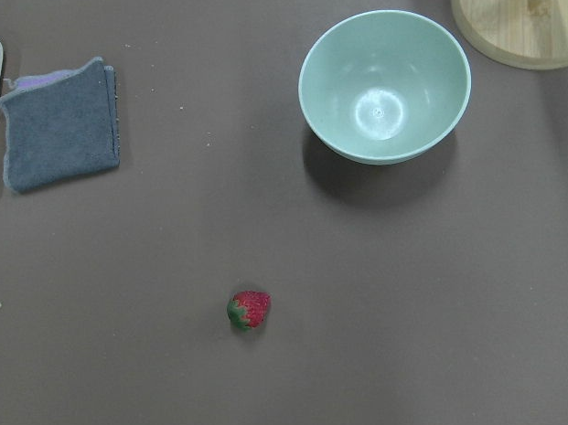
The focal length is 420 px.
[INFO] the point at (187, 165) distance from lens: 41.2 centimeters
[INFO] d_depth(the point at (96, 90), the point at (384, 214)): 7.4 centimeters
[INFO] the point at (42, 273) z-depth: 41.1 centimeters
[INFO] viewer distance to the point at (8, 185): 42.8 centimeters
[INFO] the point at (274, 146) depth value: 40.0 centimeters
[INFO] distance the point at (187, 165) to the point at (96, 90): 13.5 centimeters
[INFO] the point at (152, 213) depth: 40.6 centimeters
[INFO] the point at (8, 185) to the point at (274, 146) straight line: 27.5 centimeters
